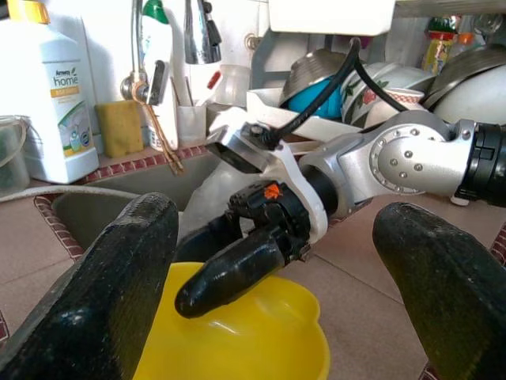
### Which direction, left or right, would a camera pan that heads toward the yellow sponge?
left

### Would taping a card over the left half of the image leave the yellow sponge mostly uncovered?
no

